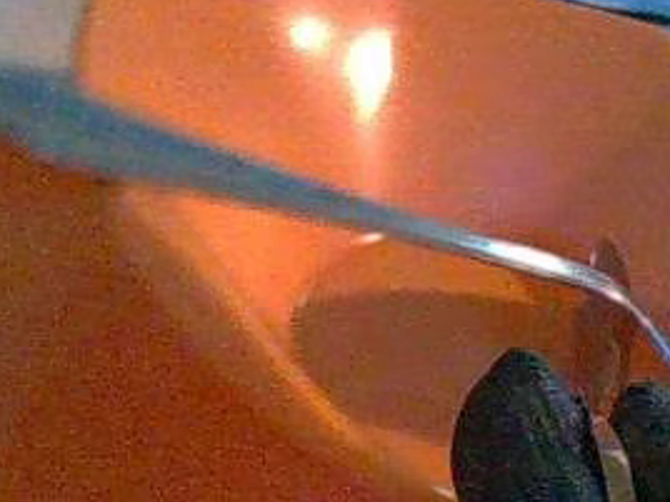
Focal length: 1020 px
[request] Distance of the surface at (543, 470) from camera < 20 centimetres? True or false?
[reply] True
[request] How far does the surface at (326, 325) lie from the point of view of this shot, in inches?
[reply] Somewhere near 9.0 inches.
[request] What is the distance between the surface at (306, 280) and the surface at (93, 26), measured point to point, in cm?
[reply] It's about 7.0 centimetres.
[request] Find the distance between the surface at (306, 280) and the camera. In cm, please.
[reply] The camera is 23.3 centimetres from the surface at (306, 280).
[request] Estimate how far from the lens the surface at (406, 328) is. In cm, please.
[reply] Estimated at 23.5 centimetres.
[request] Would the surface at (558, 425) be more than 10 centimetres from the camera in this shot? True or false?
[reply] False
